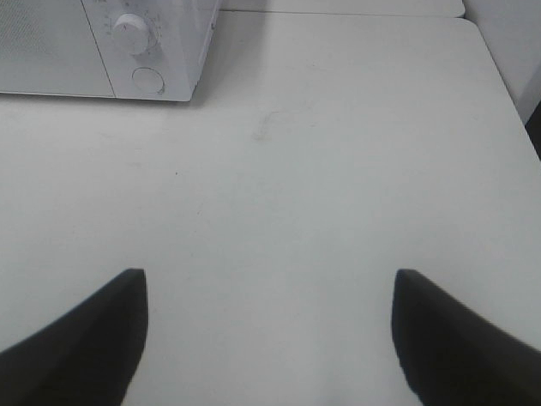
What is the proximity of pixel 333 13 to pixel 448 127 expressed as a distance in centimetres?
28.9

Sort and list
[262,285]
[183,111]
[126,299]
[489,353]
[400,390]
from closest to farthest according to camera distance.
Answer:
[489,353] < [126,299] < [400,390] < [262,285] < [183,111]

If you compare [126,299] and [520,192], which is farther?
[520,192]

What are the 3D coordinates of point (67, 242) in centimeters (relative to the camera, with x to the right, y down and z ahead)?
(-19.2, 3.7, 41.0)

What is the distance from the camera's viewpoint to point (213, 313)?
0.364m

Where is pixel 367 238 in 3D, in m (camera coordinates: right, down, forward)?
(0.092, 0.033, 0.410)

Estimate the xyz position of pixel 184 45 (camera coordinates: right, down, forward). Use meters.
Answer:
(-0.094, -0.171, 0.463)

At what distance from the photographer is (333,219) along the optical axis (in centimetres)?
42.3

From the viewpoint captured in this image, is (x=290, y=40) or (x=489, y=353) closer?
(x=489, y=353)

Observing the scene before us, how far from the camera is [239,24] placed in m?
0.653

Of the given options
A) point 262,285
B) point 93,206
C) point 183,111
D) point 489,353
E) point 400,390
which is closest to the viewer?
point 489,353

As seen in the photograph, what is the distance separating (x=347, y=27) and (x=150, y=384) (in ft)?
1.818

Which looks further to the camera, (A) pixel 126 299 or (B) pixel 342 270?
(B) pixel 342 270

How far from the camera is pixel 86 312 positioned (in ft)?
0.298

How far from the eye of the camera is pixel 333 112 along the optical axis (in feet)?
1.718

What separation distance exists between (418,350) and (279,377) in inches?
9.75

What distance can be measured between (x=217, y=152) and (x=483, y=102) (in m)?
0.338

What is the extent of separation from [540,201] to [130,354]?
1.486ft

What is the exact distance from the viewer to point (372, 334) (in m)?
0.352

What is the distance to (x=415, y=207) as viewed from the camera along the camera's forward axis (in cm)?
43.3

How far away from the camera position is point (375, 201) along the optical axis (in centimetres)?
43.8

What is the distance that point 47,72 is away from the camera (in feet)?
1.623

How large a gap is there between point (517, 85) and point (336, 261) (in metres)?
0.348
